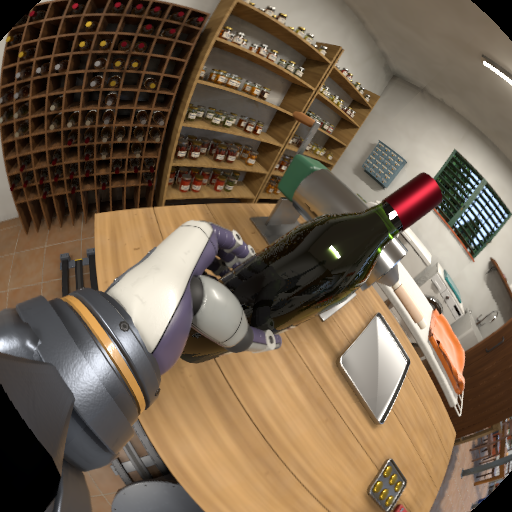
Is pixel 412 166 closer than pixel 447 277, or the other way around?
pixel 447 277

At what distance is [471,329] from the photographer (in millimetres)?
1130

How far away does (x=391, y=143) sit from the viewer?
2.00 m

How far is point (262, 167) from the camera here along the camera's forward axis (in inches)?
73.62

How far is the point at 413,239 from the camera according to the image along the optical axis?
1.63 metres

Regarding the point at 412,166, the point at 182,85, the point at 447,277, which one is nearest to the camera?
the point at 182,85

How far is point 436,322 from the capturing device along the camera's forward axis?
0.62 metres

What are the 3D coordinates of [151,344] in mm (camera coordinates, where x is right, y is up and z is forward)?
(-38, -32, 62)

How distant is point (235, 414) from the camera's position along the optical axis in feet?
0.72

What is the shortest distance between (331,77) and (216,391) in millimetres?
2500

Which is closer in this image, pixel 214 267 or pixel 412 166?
pixel 214 267

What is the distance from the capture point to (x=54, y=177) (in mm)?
729

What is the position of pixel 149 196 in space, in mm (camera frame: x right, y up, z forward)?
(-893, 499, 1477)

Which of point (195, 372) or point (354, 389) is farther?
point (354, 389)

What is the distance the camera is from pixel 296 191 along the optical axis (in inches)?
16.87

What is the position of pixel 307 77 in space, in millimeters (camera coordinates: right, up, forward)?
(454, 1572, 1240)

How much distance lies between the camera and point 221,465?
0.16m

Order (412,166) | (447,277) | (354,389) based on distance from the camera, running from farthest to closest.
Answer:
1. (412,166)
2. (447,277)
3. (354,389)

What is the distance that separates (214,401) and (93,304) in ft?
0.82

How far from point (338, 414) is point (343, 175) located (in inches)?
122.18

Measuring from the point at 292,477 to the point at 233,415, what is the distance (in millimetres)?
149

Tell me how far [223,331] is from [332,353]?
0.34 m

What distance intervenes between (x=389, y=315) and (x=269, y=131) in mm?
1874
